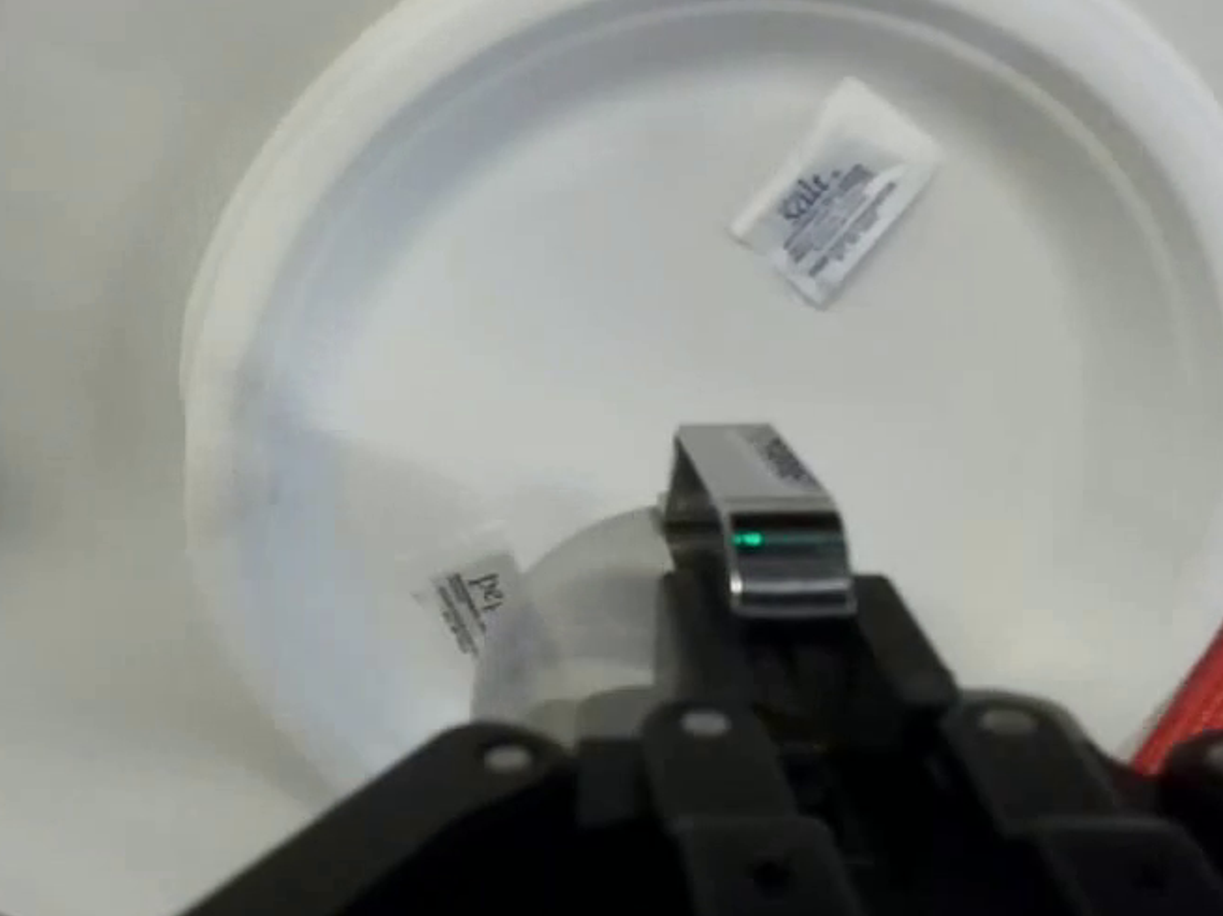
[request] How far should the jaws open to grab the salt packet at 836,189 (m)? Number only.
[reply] 0.026
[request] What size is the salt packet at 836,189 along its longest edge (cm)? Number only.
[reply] 3.8
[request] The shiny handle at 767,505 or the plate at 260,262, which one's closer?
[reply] shiny handle
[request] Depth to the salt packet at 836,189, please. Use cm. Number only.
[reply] 26.9
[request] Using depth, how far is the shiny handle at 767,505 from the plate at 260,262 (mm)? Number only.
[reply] 133
